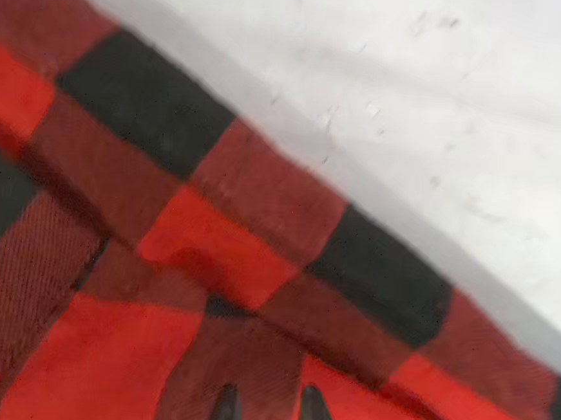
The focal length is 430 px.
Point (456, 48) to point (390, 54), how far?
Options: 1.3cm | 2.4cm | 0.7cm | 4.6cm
2.4cm
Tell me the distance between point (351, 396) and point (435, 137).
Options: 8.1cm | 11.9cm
8.1cm
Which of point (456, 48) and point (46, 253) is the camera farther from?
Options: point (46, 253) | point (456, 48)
point (456, 48)
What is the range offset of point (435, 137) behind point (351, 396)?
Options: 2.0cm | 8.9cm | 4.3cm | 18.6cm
2.0cm
